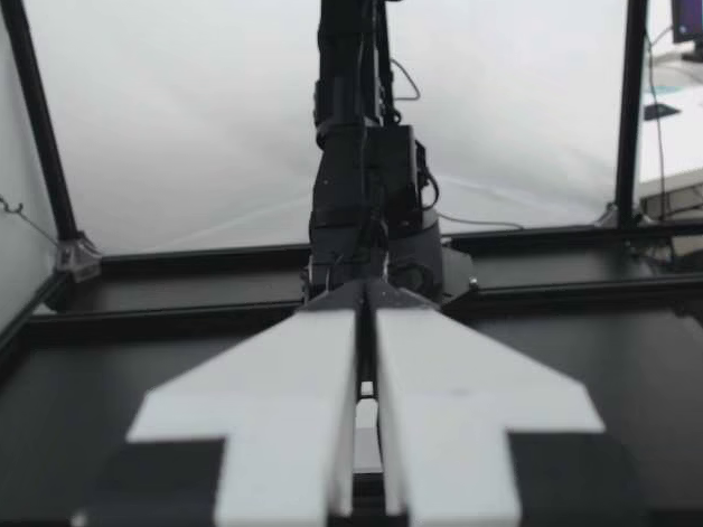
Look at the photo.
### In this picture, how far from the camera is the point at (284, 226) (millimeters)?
1020 mm

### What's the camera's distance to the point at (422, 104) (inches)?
36.2 in

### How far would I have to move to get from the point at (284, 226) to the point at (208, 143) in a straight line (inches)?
6.1 in

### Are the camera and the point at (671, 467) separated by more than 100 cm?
no

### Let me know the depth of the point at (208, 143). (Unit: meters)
0.960 m

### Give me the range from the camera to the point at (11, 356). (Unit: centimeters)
77.3 cm

